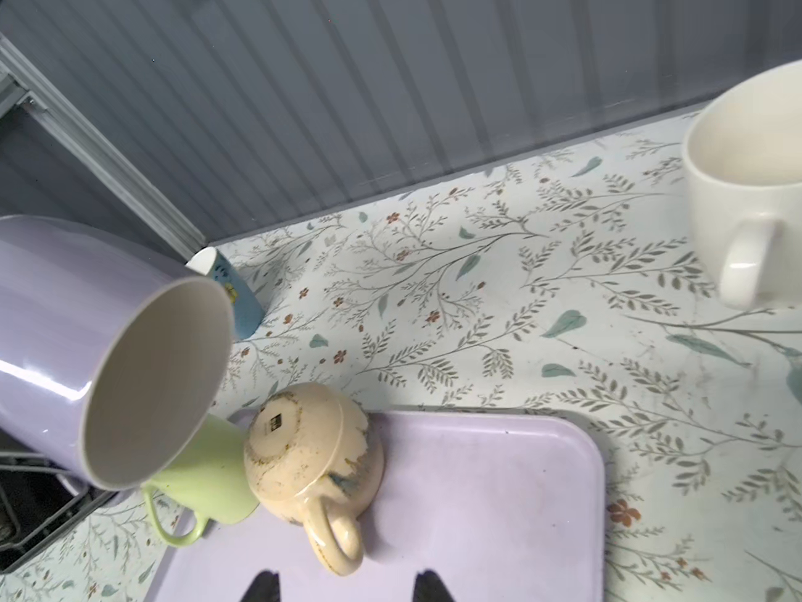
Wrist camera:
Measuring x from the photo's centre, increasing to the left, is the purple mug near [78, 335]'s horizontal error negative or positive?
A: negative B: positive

B

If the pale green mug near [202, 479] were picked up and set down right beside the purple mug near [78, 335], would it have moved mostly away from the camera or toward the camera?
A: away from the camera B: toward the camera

B

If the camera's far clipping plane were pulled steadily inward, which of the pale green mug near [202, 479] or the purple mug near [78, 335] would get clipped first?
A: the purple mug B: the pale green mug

B

